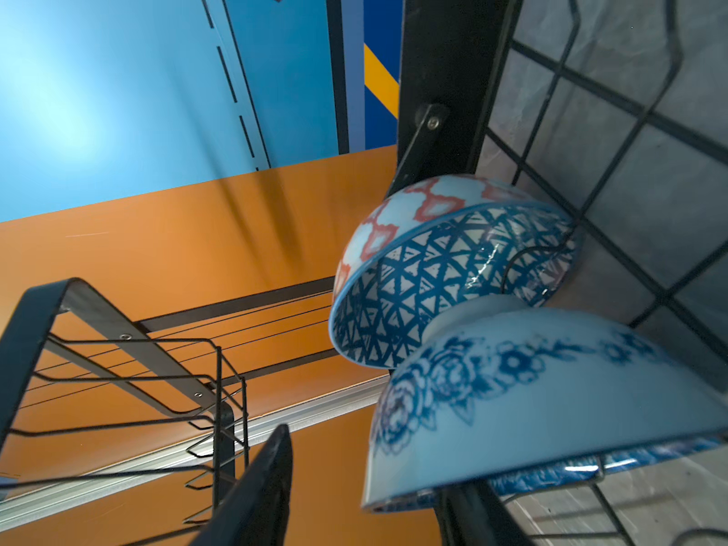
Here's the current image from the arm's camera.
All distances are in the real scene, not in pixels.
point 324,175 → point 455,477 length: 269 mm.
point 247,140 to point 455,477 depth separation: 182 mm.
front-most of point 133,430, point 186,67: Point 186,67.
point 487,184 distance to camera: 114 mm.
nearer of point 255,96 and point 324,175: Point 255,96.
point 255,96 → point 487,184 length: 196 mm.
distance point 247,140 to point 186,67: 60 mm.
